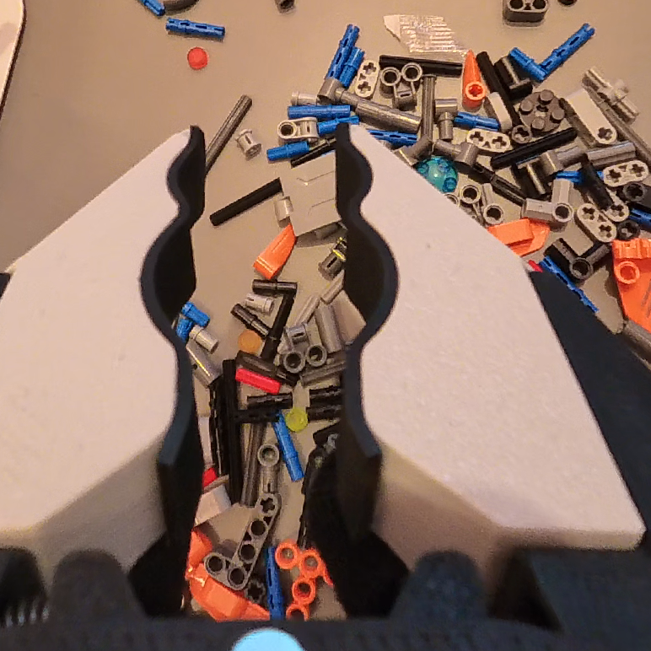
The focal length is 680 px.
Tell me if the point at [333, 551] is nearer to the camera than 10 cm.
nope
How far back from the lens is the point at [197, 112]?
25.3 cm
How far from the camera would you say the point at [201, 574] is?
23.8 cm
I want to know how far the point at [526, 497] is from the camera.
7.1 cm
Estimate the distance that separates the point at [526, 497] and the point at [201, 574].
18.9 cm
